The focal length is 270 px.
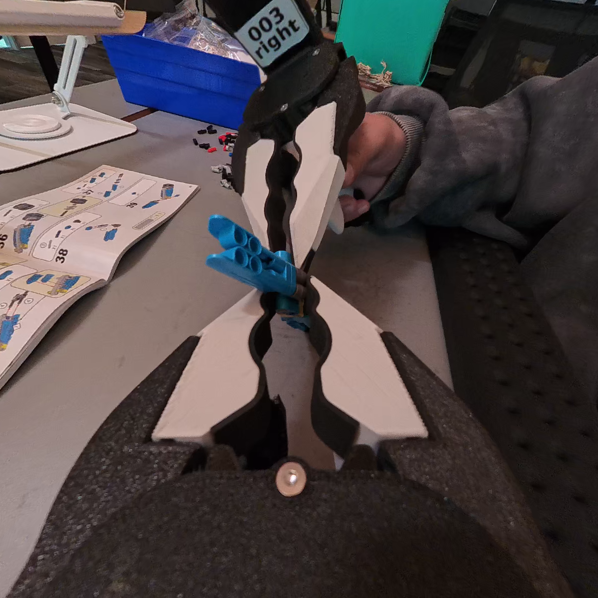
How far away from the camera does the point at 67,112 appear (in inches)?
16.60

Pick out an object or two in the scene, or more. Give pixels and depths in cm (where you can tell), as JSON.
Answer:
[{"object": "blue bin", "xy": [181, 75], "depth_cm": 46.4}, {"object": "teal box", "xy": [387, 29], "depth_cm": 107.7}, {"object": "grey sleeve", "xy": [495, 155], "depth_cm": 26.7}, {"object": "open instruction booklet", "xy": [59, 246], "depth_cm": 22.8}, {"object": "grey table", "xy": [129, 382]}]

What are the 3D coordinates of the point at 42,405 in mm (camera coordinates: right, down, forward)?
(-152, 64, 157)

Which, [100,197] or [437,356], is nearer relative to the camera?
[437,356]

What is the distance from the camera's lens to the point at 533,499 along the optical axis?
14.8 cm

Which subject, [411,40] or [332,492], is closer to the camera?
[332,492]

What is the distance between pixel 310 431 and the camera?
17.3 centimetres

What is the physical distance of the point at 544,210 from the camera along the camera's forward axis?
28.5 centimetres

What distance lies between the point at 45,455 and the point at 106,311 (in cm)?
9.9

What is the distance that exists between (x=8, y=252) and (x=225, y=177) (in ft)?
0.791

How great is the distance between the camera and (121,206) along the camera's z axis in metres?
0.291

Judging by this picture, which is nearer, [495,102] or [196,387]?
[196,387]

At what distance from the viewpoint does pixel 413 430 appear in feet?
0.210

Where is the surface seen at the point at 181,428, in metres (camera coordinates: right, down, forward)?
(-0.028, 0.031, 0.063)

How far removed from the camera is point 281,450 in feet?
0.532

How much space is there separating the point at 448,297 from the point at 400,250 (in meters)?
0.088

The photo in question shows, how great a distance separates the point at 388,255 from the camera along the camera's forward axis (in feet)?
1.043

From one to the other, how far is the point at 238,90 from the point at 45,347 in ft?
1.571
